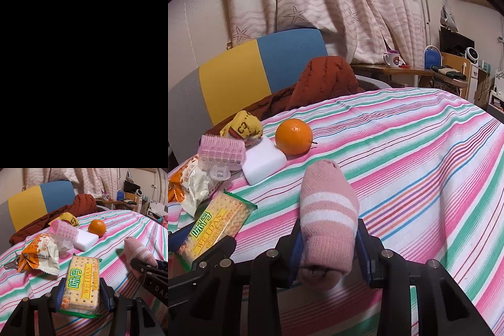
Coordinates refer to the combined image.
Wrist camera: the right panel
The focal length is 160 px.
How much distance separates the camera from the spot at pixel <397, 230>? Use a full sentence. From the lens, the spot at pixel <397, 230> is about 4.7 in away.
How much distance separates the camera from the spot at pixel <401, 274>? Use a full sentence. From the lens, the spot at pixel <401, 274> is about 2.2 in away.
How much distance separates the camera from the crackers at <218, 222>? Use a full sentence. From the lens, the crackers at <218, 222> is about 4.6 in away.
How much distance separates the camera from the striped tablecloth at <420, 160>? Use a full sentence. From the lens, the striped tablecloth at <420, 160> is about 7.2 in away.
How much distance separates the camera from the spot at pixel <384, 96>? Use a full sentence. From the lens, the spot at pixel <384, 96> is about 15.0 in away.
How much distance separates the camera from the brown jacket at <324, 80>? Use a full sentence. From the lens, the brown jacket at <324, 80> is about 15.4 in away.
